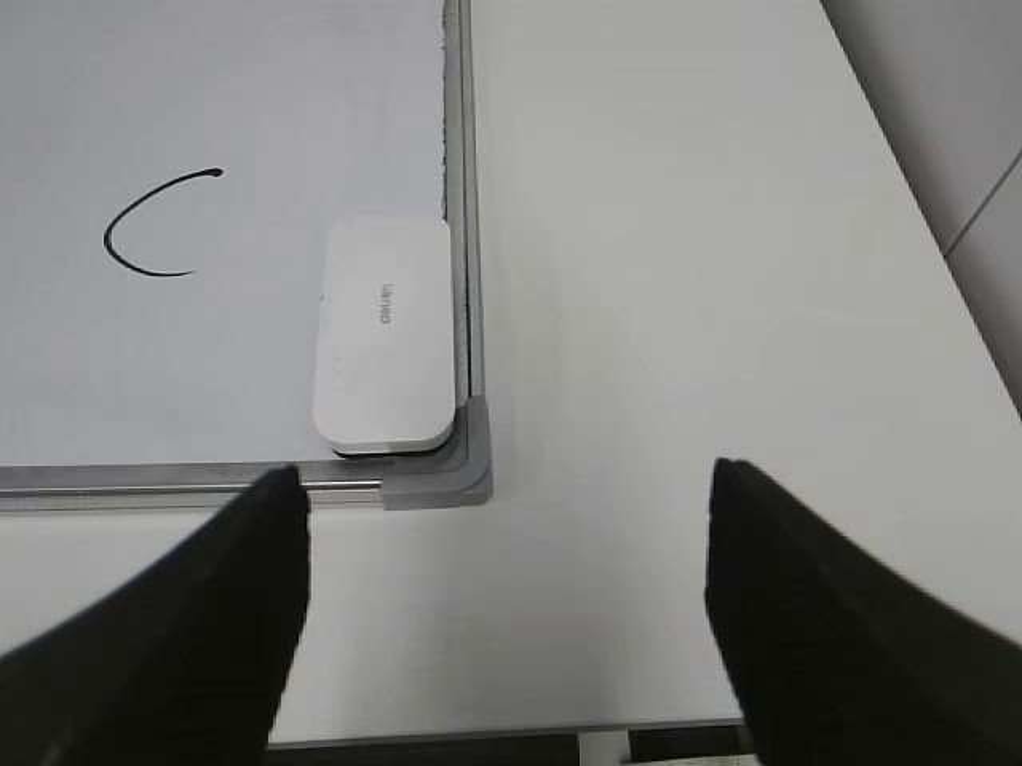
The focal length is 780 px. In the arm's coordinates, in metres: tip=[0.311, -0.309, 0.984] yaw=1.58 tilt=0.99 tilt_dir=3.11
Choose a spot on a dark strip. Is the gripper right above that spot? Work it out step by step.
Dark strip: at (211, 171)
Going straight down, the gripper lands at: (463, 718)
Offset right in the image ~ -0.150 m
Offset up in the image ~ 0.289 m
Image right, in the arm's axes = (cos(yaw), sin(yaw)) = (cos(1.58), sin(1.58)) = (-0.009, 1.000)
Image up, in the arm's axes = (-sin(yaw), cos(yaw)) = (-1.000, -0.009)
Move = offset right * image right + offset up * image up = -0.150 * (-0.009, 1.000) + 0.289 * (-1.000, -0.009) = (-0.288, -0.153) m
Target = tip + move = (0.311, -0.309) + (-0.288, -0.153) = (0.023, -0.462) m
Distance to move = sqrt((-0.288)**2 + (-0.153)**2) = 0.326 m
Lined up (within 0.02 m)? 0.326 >= 0.02, so no
